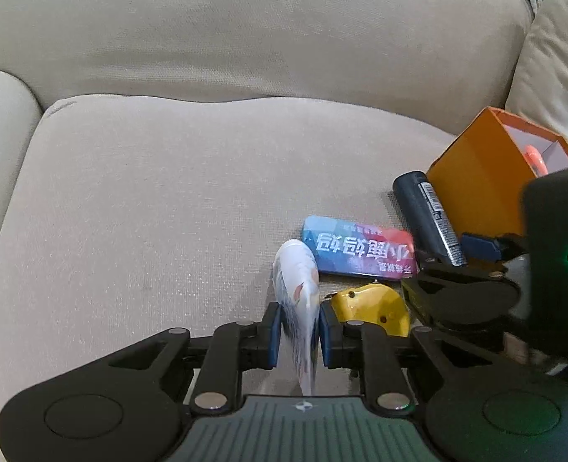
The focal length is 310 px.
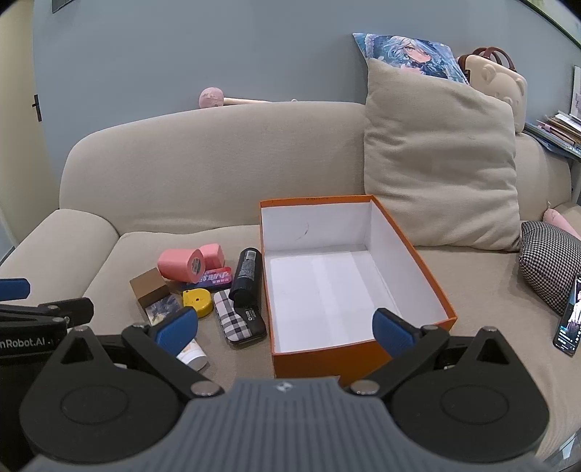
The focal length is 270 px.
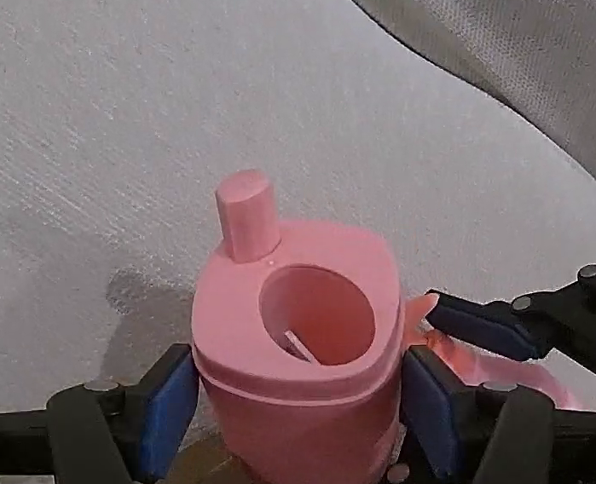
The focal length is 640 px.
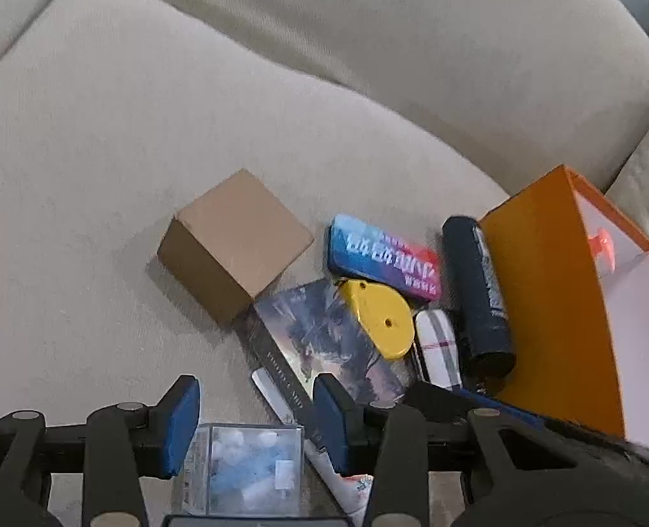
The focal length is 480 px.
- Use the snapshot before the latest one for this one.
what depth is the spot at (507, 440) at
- Approx. 8.3 cm
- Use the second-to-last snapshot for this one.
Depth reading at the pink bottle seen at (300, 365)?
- Approx. 12.6 cm
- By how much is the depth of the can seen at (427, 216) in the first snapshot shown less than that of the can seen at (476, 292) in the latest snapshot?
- 9.4 cm
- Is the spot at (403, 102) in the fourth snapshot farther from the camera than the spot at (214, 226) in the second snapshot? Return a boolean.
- False
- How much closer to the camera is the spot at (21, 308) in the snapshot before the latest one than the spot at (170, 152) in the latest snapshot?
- 7.9 cm
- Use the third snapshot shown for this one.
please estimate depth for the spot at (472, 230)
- Approx. 31.1 cm
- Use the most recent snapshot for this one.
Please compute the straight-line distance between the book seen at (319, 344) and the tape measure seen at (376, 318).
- Approx. 5.5 cm
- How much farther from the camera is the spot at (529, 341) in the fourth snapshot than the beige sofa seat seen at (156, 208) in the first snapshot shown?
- 9.9 cm
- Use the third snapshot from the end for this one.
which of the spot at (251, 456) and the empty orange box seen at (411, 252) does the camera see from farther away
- The empty orange box seen at (411, 252)
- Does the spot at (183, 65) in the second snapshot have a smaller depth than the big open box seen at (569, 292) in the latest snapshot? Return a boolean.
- False
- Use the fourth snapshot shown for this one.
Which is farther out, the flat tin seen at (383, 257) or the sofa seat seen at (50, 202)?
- The flat tin
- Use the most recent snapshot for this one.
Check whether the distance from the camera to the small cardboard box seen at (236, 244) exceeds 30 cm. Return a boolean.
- False
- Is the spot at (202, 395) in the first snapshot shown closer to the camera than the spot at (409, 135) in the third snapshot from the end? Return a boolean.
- True
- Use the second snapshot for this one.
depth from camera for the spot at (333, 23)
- Approx. 57.9 cm
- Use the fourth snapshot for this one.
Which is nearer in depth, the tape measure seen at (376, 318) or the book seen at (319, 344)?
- The book
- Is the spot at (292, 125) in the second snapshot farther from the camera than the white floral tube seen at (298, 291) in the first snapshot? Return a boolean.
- True
